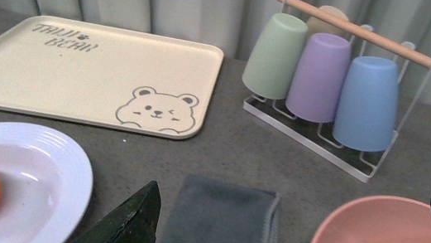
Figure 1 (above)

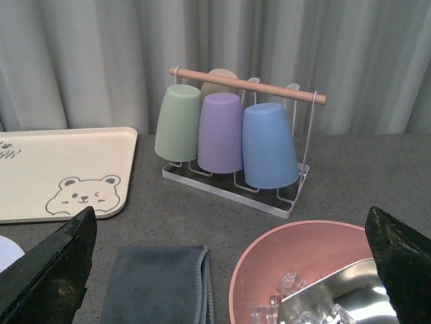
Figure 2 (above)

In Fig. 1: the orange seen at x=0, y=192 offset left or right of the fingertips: Left 0.304 m.
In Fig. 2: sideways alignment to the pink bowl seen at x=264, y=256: Right 0.060 m.
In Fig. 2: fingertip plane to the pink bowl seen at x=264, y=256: 0.159 m.
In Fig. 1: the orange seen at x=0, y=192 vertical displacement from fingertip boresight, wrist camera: Down 0.189 m.
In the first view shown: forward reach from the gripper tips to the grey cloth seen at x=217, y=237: 0.169 m.
